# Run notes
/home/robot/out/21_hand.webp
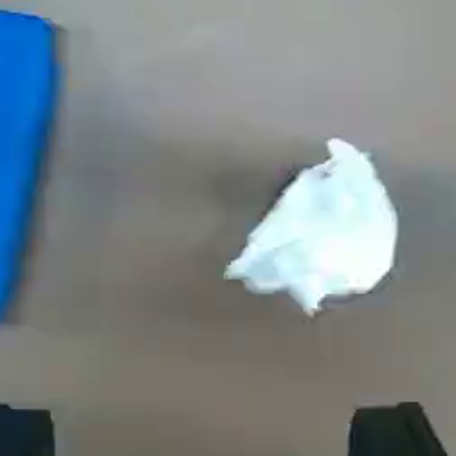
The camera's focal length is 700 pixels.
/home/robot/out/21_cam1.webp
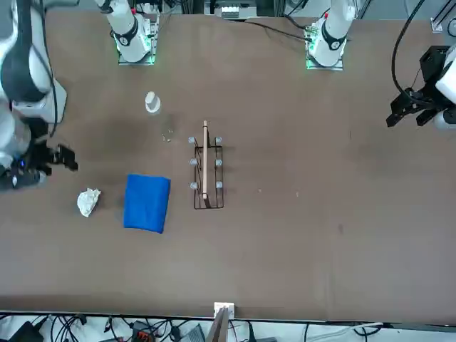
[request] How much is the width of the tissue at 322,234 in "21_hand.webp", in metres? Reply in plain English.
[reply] Maybe 0.074 m.
